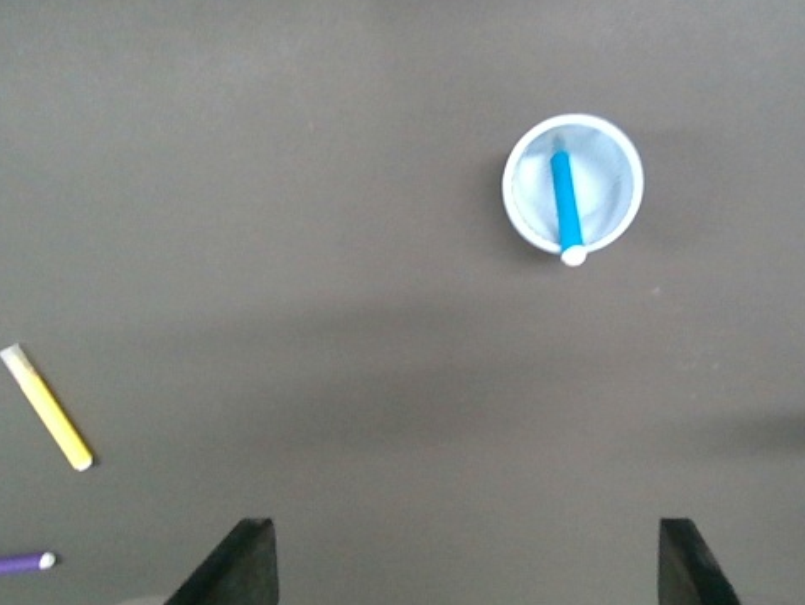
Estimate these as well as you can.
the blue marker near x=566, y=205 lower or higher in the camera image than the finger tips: higher
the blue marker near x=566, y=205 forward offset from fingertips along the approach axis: 0.295 metres
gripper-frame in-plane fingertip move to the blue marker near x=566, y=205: right: 0.060 metres / up: 0.099 metres
